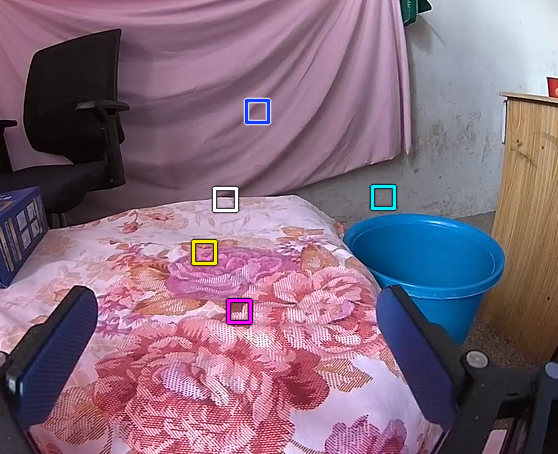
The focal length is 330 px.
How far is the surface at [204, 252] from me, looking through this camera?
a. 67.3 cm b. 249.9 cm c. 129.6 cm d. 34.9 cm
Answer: d.
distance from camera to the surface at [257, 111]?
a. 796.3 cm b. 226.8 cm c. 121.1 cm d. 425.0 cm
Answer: c.
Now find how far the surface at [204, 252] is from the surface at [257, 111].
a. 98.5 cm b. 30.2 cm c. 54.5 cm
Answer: a.
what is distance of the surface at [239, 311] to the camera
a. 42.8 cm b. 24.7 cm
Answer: b.
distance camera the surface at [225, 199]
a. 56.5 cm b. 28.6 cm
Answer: a.
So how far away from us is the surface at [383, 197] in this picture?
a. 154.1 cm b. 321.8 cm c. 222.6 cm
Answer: a.
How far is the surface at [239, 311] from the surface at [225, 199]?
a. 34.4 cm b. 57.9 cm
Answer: a.
